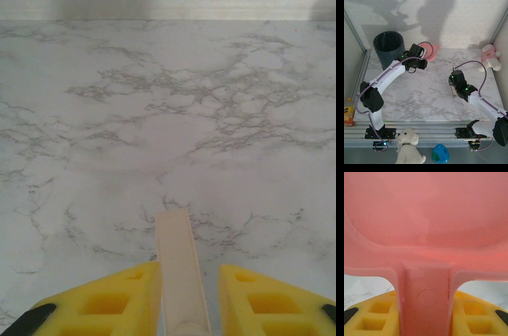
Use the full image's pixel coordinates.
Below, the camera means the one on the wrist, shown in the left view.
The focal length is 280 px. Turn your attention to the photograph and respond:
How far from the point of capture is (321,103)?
35.3 cm

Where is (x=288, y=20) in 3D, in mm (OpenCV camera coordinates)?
(203, -250, 452)

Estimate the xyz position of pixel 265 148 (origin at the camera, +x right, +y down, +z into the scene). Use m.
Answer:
(0.116, -0.023, 0.321)

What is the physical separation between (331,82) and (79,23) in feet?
1.34

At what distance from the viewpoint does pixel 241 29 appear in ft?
1.46

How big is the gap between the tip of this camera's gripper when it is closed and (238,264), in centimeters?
18.2

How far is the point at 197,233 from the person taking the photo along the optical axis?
10.76 inches

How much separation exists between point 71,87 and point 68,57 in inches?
2.59

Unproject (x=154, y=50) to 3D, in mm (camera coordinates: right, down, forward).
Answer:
(-19, -180, 425)

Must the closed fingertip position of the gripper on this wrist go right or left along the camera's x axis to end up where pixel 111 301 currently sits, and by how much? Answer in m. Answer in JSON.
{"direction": "left", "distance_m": 0.022}

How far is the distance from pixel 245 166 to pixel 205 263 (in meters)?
0.12

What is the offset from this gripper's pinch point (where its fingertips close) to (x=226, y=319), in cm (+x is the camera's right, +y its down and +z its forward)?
(0.9, 0.7, -1.4)

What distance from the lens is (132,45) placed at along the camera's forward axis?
43.3cm

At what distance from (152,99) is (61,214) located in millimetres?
185

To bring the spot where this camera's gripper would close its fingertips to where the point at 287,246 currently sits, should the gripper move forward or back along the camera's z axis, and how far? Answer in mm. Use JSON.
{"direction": "forward", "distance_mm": 168}

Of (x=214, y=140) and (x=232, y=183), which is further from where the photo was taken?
(x=214, y=140)

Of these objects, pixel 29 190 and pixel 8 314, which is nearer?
pixel 8 314

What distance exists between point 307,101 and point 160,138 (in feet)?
0.67

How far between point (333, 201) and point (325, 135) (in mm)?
91

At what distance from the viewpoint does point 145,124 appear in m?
0.35

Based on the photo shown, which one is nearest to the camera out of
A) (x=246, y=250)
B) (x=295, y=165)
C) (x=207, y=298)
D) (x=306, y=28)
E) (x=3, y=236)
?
(x=207, y=298)

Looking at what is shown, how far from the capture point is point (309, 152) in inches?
12.40

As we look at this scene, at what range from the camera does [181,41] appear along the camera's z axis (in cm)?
43.4

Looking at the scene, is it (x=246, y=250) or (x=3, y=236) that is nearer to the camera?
(x=246, y=250)

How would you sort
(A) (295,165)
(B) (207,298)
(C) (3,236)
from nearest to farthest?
(B) (207,298)
(C) (3,236)
(A) (295,165)

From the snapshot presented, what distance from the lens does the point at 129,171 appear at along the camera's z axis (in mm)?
316

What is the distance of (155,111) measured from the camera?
361 millimetres
